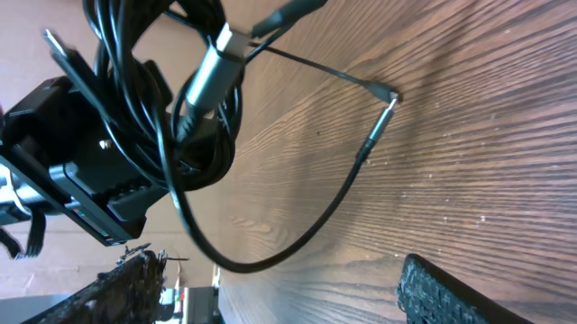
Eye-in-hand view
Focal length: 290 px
Q: Need depth of the point at x=94, y=220 from the camera.
A: 17cm
Q: how far the point at x=447, y=62 from the point at x=533, y=235
A: 10cm
Q: How far away does the point at x=533, y=235 sit from the point where this was shot?
A: 12cm
Q: The point at x=508, y=29 — depth?
A: 14cm
Q: Figure out the depth difference between the point at x=14, y=180 and the closer point at x=495, y=190
A: 2cm
